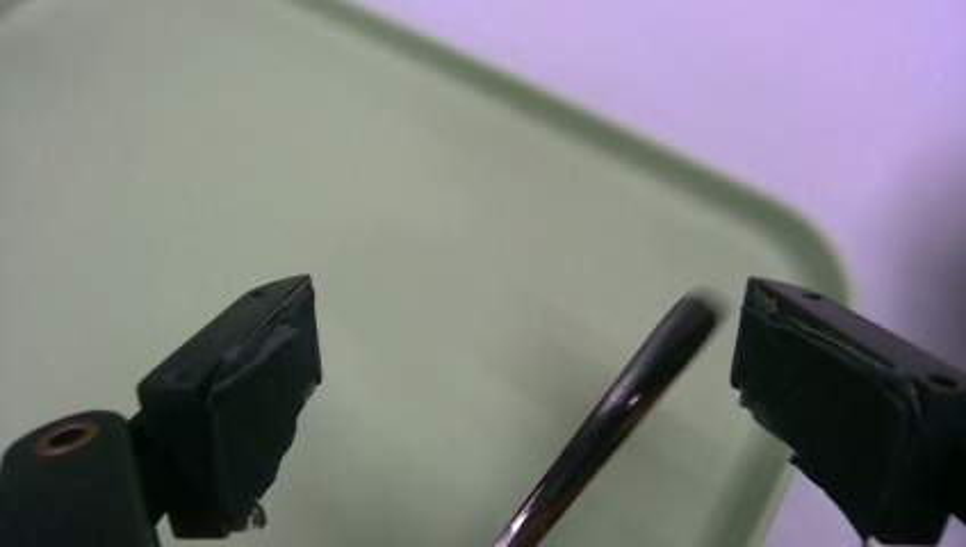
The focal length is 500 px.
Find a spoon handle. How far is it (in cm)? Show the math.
Position in the image: (616, 420)
Edges: (593, 413), (625, 439)
Span in pixels = √((625 - 593)² + (439 - 413)²) = 41 px
Actual span ≈ 1.1 cm
Depth = focal length × actual span / span in pixels = 500 × 1.1 / 41 = 13.4 cm
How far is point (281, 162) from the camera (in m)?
0.19
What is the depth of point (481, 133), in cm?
18.9
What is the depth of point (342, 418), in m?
0.15
